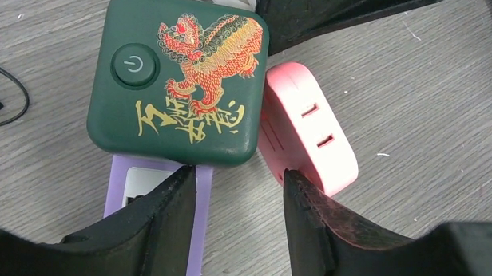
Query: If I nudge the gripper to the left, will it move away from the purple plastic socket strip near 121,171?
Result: no
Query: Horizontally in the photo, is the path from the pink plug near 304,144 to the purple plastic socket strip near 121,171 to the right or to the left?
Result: left
